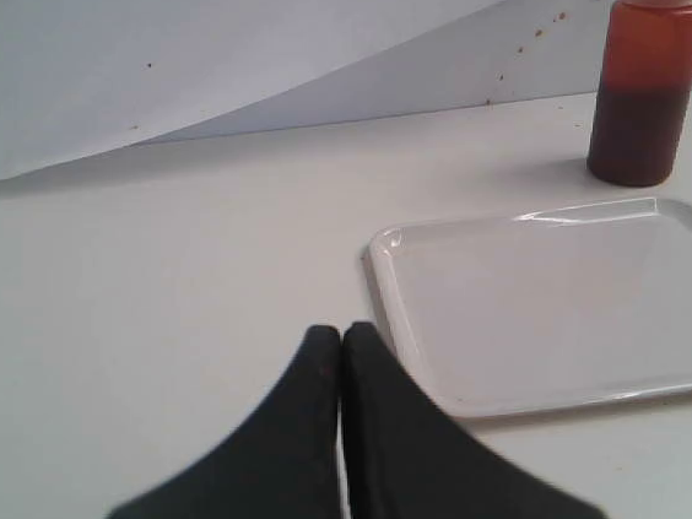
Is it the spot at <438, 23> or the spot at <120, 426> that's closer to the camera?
the spot at <120, 426>
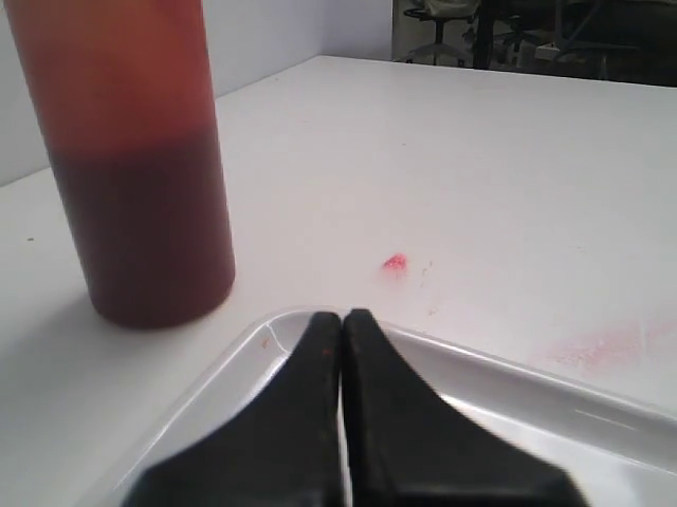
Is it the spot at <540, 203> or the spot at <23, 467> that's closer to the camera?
the spot at <23, 467>
